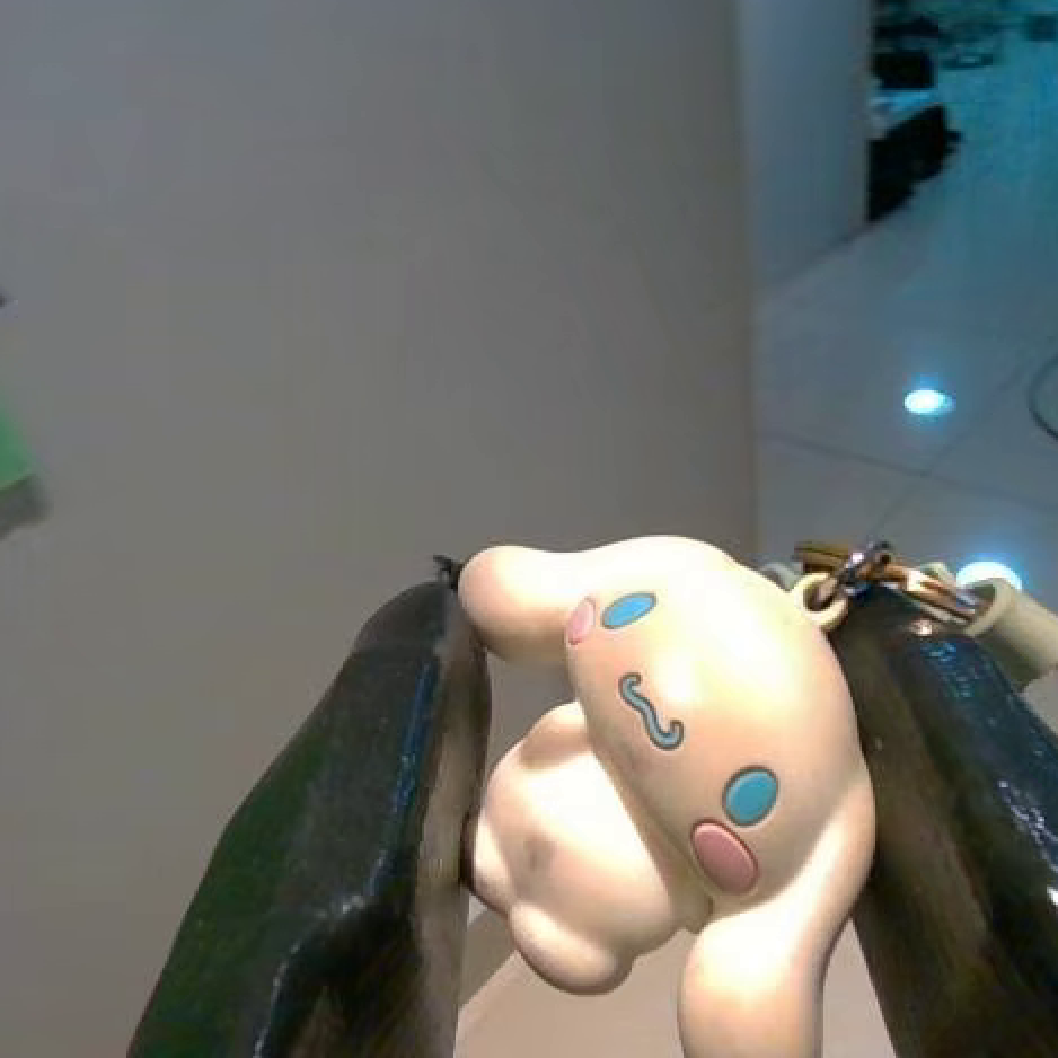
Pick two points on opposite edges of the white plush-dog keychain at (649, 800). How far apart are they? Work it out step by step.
Real size ~ 3.4 cm
Endpoints: (483, 807), (868, 791)
Size in pixels = sqrt((868 - 483)**2 + (807 - 791)**2) = 385 px
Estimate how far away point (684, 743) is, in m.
0.07
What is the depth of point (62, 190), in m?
0.43
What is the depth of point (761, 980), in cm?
7.0
